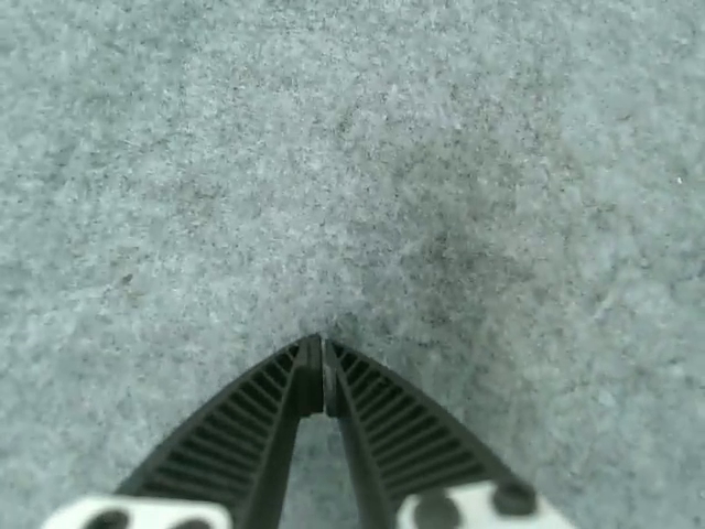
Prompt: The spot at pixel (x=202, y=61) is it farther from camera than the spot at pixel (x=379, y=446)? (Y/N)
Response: Y

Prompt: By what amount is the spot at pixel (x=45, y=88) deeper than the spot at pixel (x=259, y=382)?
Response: 44 millimetres

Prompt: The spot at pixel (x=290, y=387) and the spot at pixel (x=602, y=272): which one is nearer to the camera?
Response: The spot at pixel (x=290, y=387)

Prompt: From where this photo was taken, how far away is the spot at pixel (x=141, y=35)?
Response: 167 millimetres

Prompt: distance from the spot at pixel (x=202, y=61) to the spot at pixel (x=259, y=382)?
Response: 115 millimetres

